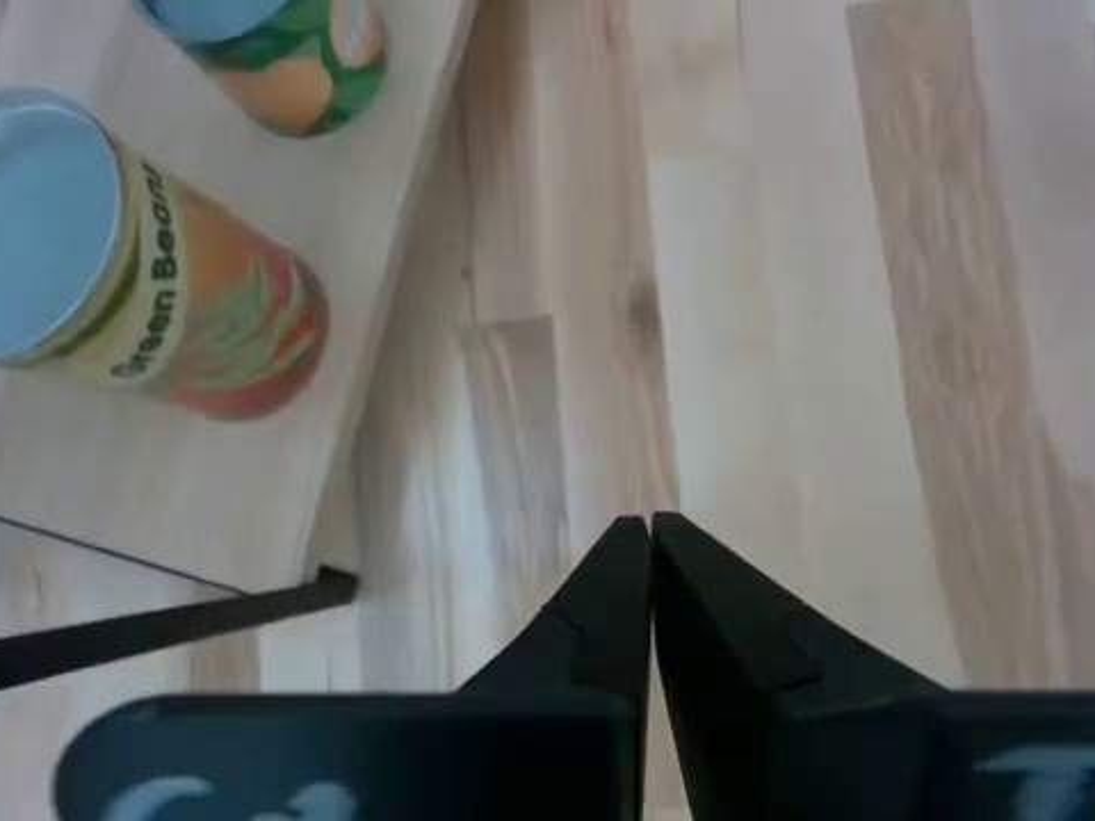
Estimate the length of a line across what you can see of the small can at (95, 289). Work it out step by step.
Actual size ≈ 5.7 cm
Opposite edges: (75, 378), (128, 149)
Size in the image = √((128 - 75)² + (378 - 149)²) = 235 px
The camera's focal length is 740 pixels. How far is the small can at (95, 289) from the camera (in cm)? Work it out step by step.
Depth = focal length · actual size / size in the image = 740 · 5.7 / 235 = 17.9 cm
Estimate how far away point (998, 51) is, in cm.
28.8
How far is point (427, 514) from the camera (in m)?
0.295
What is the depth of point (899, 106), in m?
0.290
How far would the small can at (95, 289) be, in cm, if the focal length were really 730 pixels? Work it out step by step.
Depth = focal length · actual size / size in the image = 730 · 5.7 / 235 = 17.7 cm
